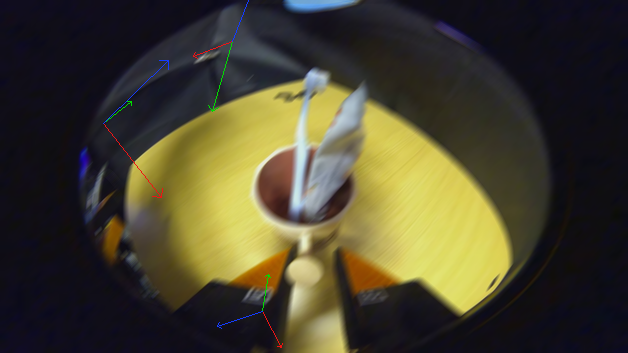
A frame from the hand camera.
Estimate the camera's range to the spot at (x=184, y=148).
29.3 centimetres

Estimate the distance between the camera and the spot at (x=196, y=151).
28.3 centimetres

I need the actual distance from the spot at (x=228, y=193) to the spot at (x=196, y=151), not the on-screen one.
17.7 centimetres

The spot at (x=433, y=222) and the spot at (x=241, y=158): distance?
35.5 centimetres

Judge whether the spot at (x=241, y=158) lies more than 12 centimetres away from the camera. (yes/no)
Yes

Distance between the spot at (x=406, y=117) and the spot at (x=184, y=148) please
56.6 centimetres

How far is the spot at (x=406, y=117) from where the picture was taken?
30.8 centimetres

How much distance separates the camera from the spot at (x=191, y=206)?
21.1 centimetres

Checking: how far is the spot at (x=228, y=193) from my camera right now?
22.6 centimetres

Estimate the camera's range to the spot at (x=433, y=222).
19.0 centimetres

